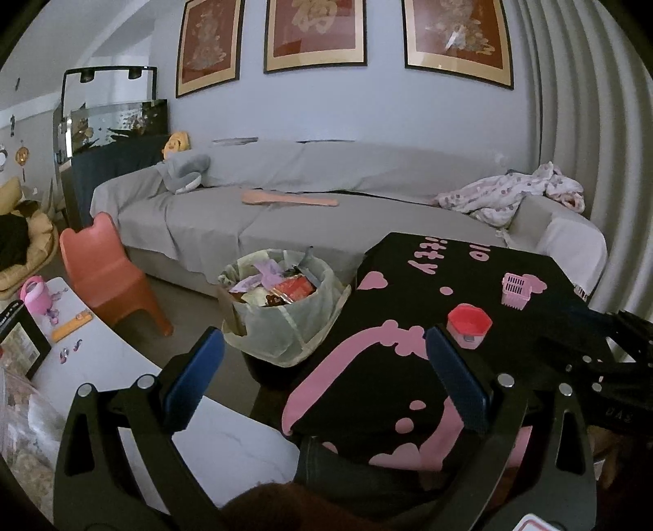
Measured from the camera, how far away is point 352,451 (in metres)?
0.20

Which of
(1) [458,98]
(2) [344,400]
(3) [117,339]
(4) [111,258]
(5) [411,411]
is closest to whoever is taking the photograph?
(5) [411,411]

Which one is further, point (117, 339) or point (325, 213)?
point (325, 213)

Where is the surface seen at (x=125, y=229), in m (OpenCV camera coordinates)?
(-1.162, -0.178, 1.119)

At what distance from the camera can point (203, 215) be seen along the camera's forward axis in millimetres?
1014

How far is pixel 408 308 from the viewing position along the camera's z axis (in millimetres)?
402

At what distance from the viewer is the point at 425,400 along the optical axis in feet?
0.78

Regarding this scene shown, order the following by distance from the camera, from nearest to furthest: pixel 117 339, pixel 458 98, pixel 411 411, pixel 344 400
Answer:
pixel 411 411, pixel 344 400, pixel 117 339, pixel 458 98

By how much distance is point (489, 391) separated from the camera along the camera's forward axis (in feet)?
0.19

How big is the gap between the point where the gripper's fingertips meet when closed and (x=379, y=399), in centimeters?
18.0

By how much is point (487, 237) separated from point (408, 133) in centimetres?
83.3

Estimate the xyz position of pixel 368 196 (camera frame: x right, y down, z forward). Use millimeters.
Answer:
(224, -324, 1229)

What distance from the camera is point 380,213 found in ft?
3.23

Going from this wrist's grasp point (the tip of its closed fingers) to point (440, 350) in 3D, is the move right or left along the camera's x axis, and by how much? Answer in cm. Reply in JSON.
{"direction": "right", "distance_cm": 4.9}

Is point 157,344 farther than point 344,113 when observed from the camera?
No

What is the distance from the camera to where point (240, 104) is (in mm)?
1488

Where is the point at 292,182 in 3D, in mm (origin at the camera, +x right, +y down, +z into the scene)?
(-184, -441, 1367)

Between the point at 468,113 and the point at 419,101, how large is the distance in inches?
12.02

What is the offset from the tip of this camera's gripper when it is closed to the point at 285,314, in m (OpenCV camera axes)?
(-0.061, 0.050, 0.253)

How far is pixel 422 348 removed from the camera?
0.32 m

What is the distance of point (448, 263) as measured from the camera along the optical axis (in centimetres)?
53.7

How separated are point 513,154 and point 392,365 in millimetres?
1549

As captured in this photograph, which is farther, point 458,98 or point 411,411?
point 458,98

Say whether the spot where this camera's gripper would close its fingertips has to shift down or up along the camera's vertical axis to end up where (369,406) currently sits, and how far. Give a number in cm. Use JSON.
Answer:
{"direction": "down", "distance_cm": 12.6}

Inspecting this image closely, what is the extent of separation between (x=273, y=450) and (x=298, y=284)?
0.951ft

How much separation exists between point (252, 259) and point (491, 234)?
2.865 ft

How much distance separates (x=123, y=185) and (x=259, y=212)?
112.5 centimetres
